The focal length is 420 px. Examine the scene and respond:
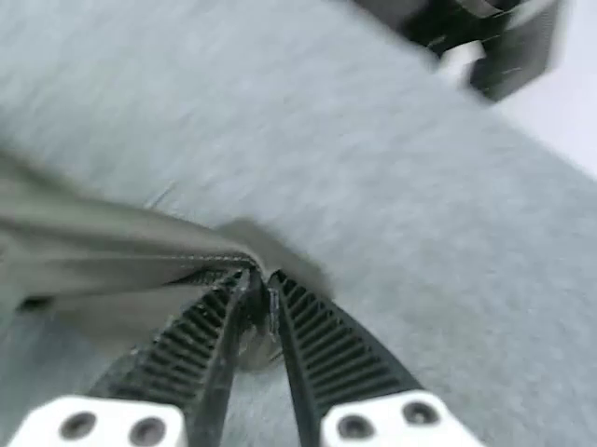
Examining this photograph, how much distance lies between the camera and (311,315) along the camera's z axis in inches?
4.37

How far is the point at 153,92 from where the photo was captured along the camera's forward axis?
36.5 cm

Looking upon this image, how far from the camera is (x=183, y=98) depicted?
0.37 metres

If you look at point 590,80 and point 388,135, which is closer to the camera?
point 388,135

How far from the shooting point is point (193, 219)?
34.7 cm

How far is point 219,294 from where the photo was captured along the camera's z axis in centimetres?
11.8

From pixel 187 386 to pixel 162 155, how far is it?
29.5cm

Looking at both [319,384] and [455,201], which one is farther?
[455,201]

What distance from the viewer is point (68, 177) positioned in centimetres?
33.5

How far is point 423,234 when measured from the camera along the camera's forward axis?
15.76 inches

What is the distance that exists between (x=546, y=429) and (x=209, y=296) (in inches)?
15.84

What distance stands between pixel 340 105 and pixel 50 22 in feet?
0.85

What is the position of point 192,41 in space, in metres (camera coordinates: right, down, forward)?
(-0.091, -0.160, 0.385)

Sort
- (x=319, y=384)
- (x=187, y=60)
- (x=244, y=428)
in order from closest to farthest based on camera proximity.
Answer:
1. (x=319, y=384)
2. (x=244, y=428)
3. (x=187, y=60)

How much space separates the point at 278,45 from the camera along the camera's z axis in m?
0.40

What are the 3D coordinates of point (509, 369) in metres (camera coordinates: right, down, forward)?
(0.197, 0.138, 0.387)

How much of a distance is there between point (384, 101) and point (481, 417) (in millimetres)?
302

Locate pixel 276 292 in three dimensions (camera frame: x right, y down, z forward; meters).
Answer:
(-0.005, 0.022, 0.123)

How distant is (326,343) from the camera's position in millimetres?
99

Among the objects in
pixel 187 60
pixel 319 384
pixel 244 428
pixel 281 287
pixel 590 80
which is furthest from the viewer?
pixel 590 80

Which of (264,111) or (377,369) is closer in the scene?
(377,369)

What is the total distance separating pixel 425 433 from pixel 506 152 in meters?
0.43

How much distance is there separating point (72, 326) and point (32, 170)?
127mm
